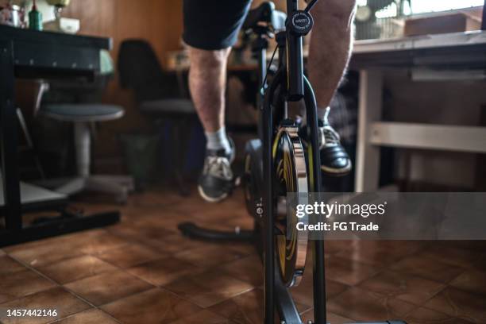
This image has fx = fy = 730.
bigger object the green trash bin | the office chair at (158, 97): office chair
point-to-point distance the office chair at (158, 97)–the gray sneaker at (217, 175) (centimetres): 165
the white sock at (217, 140) width (real) (centimetres): 8
the gray sneaker at (217, 175) aperture needed (centimetres): 11
range to the white sock at (217, 140) (centimetres): 258
